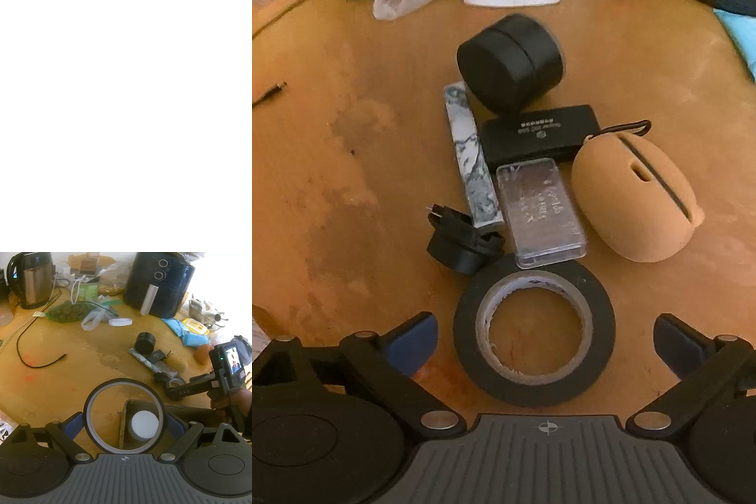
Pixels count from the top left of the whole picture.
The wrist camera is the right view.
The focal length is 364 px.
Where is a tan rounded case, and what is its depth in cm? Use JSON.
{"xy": [637, 201], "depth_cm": 15.8}
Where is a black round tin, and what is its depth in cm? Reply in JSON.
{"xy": [511, 63], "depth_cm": 18.5}
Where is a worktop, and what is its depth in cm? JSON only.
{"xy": [310, 136], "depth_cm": 23.2}
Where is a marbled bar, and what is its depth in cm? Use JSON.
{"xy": [472, 157], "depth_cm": 20.1}
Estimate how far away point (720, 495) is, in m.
0.039
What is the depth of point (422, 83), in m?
0.248
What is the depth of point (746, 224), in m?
0.199
